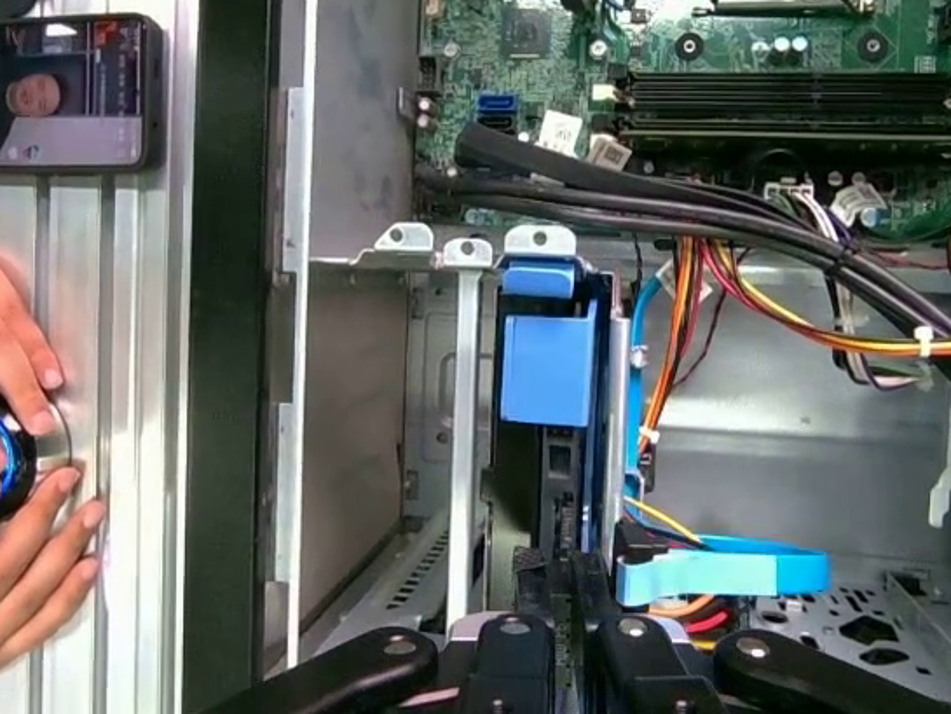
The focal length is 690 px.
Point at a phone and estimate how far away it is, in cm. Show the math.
Pixel: (58, 91)
Opposite edges: (61, 18), (61, 171)
Size in the image = 171 - 18 = 153 px
Physical size ≈ 7.8 cm
Distance from the camera = focal length · physical size / size in the image = 690 · 7.8 / 153 = 35.2 cm
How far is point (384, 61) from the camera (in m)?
0.28
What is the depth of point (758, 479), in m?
0.31
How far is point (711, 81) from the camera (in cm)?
28.8
